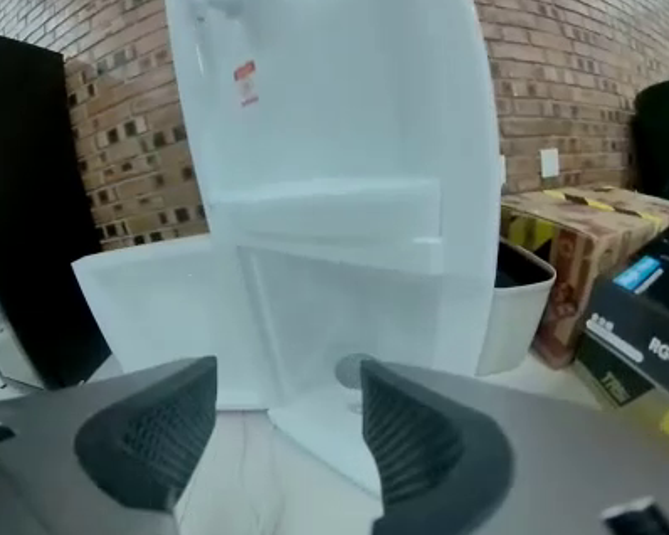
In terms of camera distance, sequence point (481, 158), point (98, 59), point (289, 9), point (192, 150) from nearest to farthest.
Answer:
point (481, 158), point (289, 9), point (192, 150), point (98, 59)

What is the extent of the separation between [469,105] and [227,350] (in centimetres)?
42.1

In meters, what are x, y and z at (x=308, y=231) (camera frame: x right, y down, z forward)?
(-0.017, -0.024, 0.163)

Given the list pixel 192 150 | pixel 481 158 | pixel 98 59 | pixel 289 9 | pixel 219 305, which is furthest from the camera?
pixel 98 59

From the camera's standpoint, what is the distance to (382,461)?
87 millimetres

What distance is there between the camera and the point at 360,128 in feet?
0.49

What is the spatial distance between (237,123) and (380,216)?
0.603 feet

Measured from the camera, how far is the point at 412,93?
0.12 metres

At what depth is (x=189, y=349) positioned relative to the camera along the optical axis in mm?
372

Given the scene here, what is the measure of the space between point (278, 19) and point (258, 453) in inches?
22.85

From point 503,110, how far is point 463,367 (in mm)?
765

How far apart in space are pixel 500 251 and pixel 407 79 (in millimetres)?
593

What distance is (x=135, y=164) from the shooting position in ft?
1.82

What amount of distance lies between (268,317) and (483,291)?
275 millimetres

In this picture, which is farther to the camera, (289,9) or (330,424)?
(330,424)

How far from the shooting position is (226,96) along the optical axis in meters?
0.21

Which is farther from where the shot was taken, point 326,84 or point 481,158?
point 326,84

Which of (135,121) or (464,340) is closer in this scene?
(464,340)

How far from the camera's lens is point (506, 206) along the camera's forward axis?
565 mm

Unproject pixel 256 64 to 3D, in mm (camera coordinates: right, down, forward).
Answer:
(-64, -182, 177)

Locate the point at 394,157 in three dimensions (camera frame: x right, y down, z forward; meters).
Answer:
(0.036, -0.063, 0.140)

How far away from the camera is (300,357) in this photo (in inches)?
14.15

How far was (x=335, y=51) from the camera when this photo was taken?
13.5 centimetres
